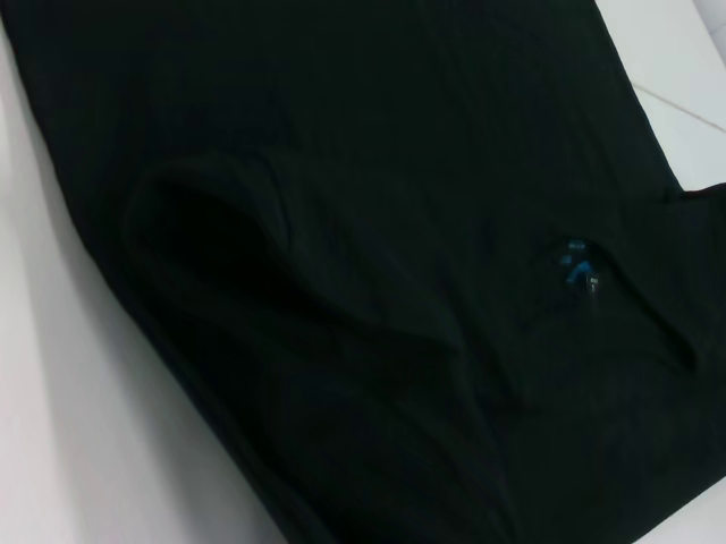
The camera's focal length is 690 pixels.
Does this frame include the shirt? Yes or no?
yes
quick q: pixel (601, 181) under 80 cm from the cam? Yes or no?
yes
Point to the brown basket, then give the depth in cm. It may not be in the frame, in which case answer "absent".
absent
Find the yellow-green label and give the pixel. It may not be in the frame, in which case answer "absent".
absent
From the camera, how far is pixel (82, 401)? [cm]
Pixel (82, 401) sits 18.0 cm from the camera.
